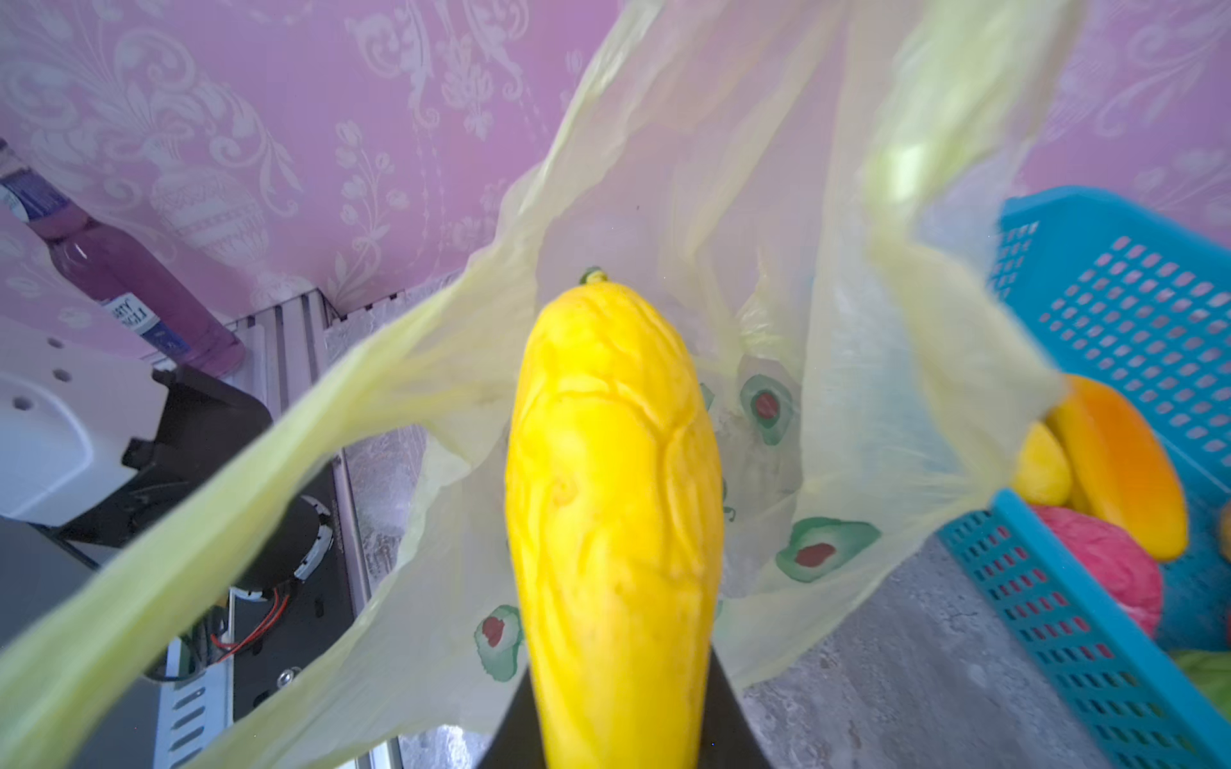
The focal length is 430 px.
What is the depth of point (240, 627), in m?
0.295
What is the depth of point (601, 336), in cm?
7.8
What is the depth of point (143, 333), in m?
0.388
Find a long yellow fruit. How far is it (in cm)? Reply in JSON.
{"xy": [630, 583], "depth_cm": 5.8}
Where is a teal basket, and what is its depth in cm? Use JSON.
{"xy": [1113, 284], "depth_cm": 33.1}
